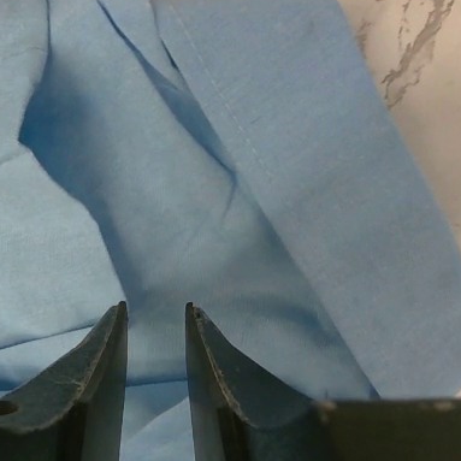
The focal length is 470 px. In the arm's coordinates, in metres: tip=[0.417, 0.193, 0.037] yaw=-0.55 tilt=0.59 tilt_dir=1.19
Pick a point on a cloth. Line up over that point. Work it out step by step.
Cloth: at (25, 146)
Going straight down, the gripper lands at: (159, 304)
Offset right in the picture ≈ -0.043 m
Offset up in the picture ≈ 0.052 m
Picture right, in the arm's axes = (cos(yaw), sin(yaw)) = (cos(-0.55), sin(-0.55)) = (0.853, -0.523)
Picture up, in the arm's axes = (-sin(yaw), cos(yaw)) = (0.523, 0.853)
Move = offset right · picture right + offset up · picture up = -0.043 · (0.853, -0.523) + 0.052 · (0.523, 0.853) = (-0.009, 0.067) m
Goal = tip + move = (0.417, 0.193) + (-0.009, 0.067) = (0.408, 0.260) m
Length of the move = √((-0.009)² + 0.067²) = 0.068 m
Lined up already (within 0.02 m)? 0.068 ≥ 0.02, so no
